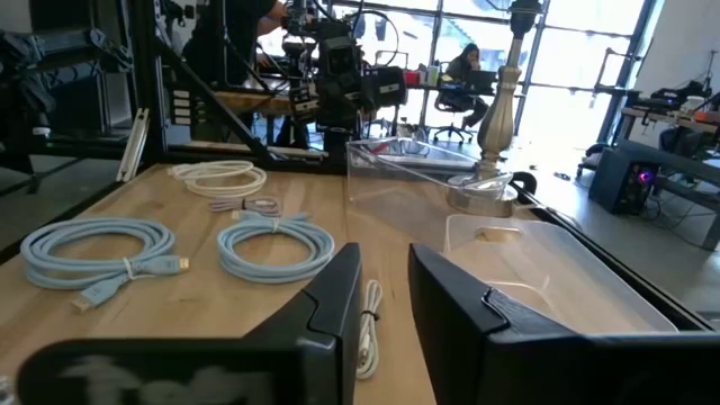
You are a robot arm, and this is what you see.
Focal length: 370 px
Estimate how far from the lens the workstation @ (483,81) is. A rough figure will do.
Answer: approx. 412cm
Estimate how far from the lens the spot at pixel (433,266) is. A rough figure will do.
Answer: approx. 9cm
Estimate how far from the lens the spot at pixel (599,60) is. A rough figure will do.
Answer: approx. 431cm
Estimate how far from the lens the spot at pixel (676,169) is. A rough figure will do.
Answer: approx. 309cm
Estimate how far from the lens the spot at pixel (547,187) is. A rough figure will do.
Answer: approx. 391cm
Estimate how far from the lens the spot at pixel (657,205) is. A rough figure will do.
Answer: approx. 334cm
